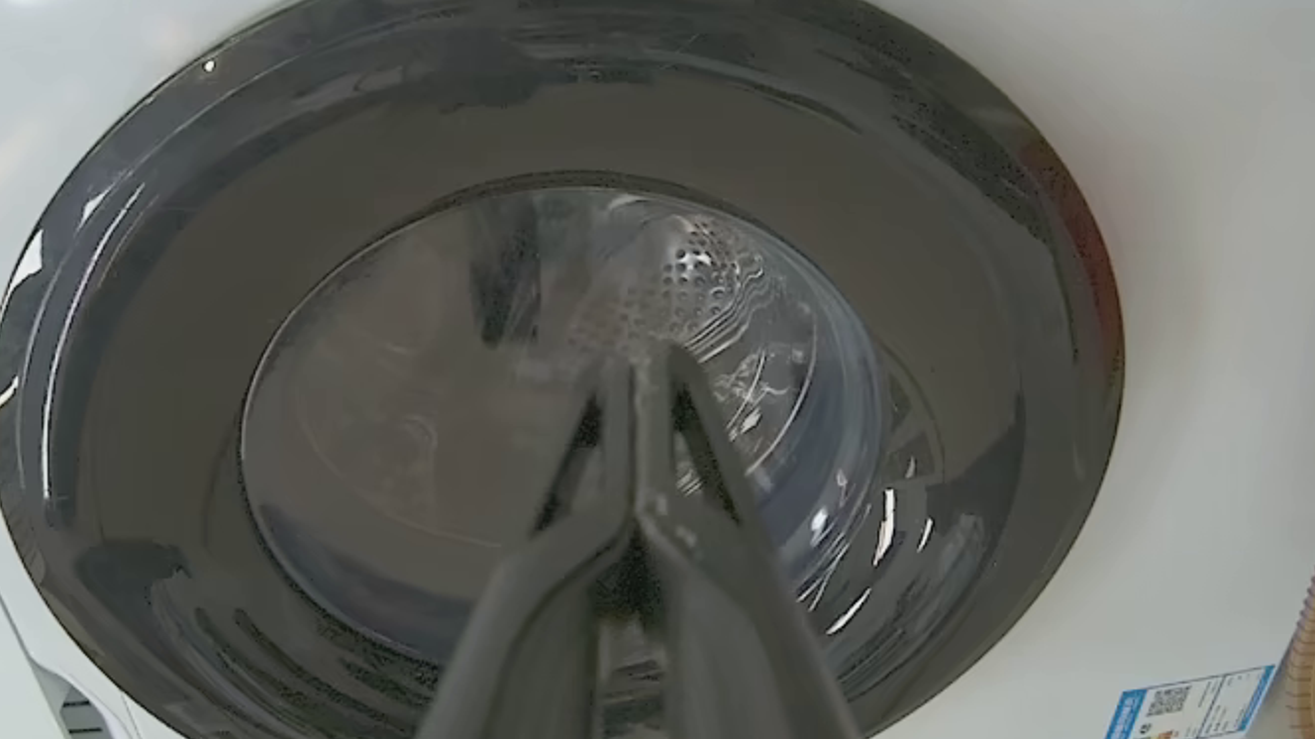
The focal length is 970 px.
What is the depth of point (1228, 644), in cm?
59.8
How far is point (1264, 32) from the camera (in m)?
0.407
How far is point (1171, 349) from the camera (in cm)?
48.2
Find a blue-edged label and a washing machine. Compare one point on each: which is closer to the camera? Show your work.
Blue-edged label: pixel (1187, 712), depth ~ 62.6 cm
Washing machine: pixel (201, 92), depth ~ 34.8 cm
Compare the depths: 34.8 < 62.6
Answer: washing machine
